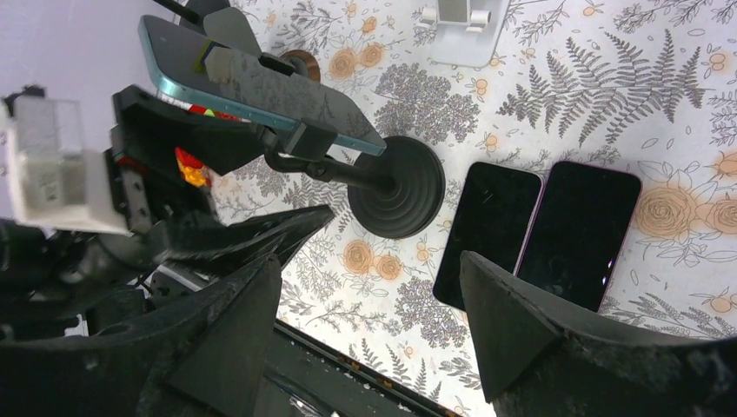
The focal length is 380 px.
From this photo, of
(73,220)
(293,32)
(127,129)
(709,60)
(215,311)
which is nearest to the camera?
(215,311)

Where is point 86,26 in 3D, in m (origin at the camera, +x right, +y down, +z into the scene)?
(-0.478, -0.312, 0.623)

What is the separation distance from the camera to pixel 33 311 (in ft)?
0.816

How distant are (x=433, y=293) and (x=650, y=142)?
23.1 cm

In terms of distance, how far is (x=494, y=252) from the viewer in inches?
13.91

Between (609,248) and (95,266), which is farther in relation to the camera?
(609,248)

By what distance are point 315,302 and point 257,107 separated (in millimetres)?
318

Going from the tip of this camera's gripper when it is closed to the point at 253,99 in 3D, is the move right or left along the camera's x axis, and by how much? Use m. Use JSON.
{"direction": "left", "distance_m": 0.059}

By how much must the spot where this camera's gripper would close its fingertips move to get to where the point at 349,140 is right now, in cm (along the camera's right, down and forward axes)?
(-1.3, -6.3, 8.4)

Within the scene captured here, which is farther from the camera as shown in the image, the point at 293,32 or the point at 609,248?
the point at 293,32

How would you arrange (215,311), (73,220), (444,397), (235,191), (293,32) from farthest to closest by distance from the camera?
(235,191)
(293,32)
(444,397)
(73,220)
(215,311)

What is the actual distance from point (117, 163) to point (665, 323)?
41.1 centimetres

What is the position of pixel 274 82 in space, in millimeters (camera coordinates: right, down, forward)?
(-55, -73, 212)

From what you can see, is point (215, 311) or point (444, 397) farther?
point (444, 397)

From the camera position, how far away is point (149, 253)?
24.8cm

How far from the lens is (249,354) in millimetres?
112

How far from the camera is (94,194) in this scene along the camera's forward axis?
0.205 m

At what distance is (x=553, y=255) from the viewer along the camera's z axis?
0.328m

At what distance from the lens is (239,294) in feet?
0.337

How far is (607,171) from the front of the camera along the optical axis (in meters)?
0.311

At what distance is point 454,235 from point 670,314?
0.182 m

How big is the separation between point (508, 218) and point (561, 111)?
0.355 feet

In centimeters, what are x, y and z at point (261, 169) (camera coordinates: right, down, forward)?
(-15.4, -6.0, 52.2)

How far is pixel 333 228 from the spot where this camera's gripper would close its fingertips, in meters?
0.309

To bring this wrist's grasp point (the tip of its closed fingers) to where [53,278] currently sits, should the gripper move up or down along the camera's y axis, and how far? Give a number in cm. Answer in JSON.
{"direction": "down", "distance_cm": 2.5}

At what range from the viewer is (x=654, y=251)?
0.984ft

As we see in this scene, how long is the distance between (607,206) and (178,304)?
0.327 m
